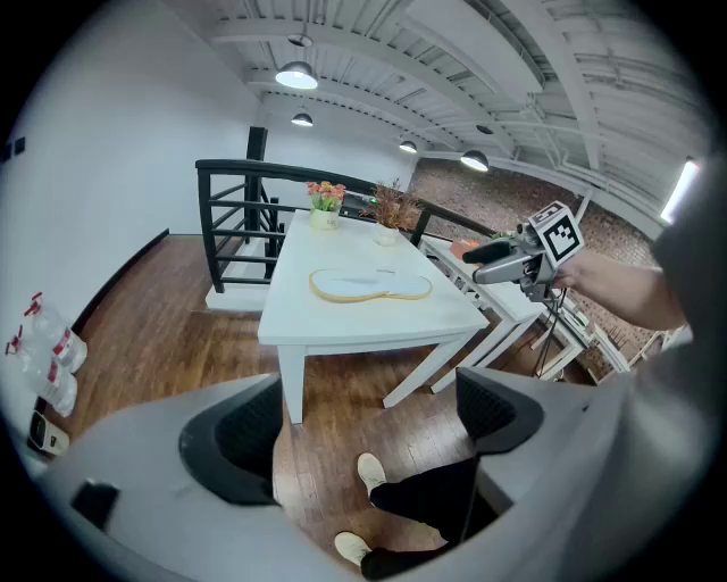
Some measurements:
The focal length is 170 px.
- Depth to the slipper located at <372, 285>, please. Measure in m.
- It's roughly 0.452 m from the lens.
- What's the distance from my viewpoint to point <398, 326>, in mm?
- I'd estimate 365 mm.
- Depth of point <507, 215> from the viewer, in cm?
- Its depth is about 341.6 cm.
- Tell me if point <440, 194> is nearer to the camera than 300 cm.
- No
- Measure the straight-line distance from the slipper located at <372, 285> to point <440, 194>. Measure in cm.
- About 677.7 cm apart.
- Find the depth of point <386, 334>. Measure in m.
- 0.344 m, roughly.
